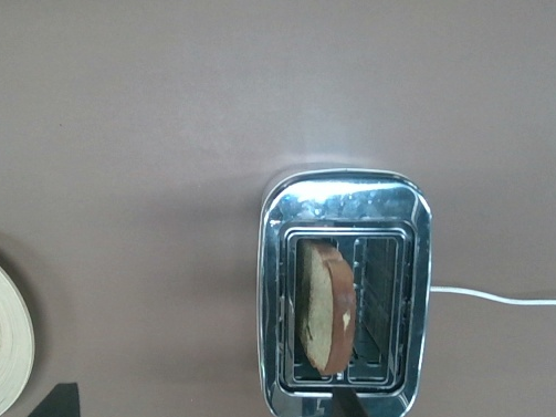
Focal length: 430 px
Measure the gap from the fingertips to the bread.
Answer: around 0.209 m
